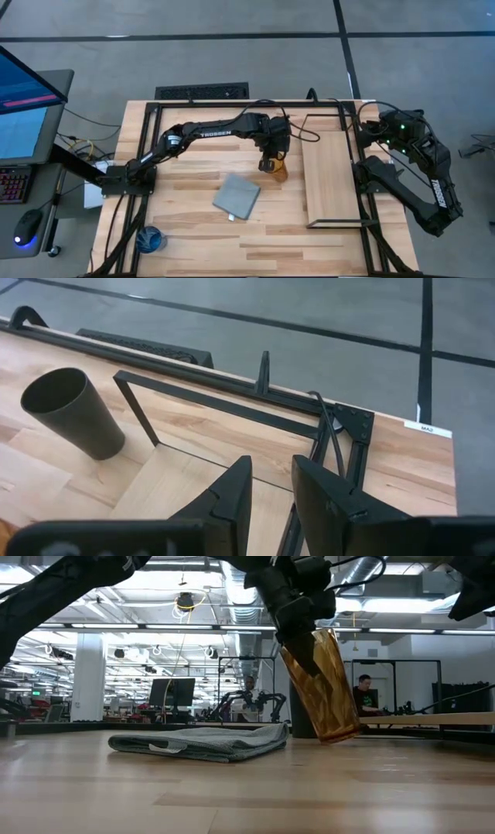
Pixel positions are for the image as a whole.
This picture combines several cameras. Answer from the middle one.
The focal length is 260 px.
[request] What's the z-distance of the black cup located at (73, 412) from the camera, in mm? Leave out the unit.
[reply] 306
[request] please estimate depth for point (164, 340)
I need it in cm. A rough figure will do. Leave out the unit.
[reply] 197
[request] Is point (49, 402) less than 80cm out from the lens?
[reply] Yes
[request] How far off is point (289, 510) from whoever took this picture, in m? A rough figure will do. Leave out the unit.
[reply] 0.30
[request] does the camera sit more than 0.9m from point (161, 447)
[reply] No
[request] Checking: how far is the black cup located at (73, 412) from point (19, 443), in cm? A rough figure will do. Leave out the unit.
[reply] 22
